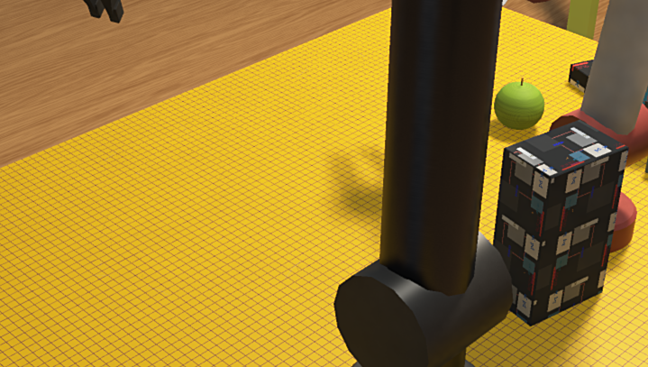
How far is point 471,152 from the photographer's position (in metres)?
0.782

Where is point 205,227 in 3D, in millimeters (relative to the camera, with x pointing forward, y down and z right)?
(1198, 47, -127)

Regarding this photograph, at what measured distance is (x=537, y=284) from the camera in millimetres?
1039

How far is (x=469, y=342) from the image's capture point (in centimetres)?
87.3

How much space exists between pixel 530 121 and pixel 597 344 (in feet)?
1.259

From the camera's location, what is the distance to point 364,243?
1.176m

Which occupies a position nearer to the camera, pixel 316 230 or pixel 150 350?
pixel 150 350

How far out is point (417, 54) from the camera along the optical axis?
2.426 ft

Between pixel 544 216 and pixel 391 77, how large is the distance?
0.954 ft

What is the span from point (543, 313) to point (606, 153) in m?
0.166

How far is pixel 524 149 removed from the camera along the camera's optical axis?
1.016 m

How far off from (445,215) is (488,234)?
402 millimetres

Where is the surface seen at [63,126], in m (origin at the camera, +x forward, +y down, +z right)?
(2.764, -0.140, -0.643)

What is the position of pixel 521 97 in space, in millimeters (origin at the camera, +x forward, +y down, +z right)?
(1349, -102, 236)

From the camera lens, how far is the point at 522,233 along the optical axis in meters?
1.033

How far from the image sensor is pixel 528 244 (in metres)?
1.030

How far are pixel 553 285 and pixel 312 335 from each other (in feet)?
0.757

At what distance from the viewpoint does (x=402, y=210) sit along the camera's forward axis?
2.656 ft

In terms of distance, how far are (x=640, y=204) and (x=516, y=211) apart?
278 mm
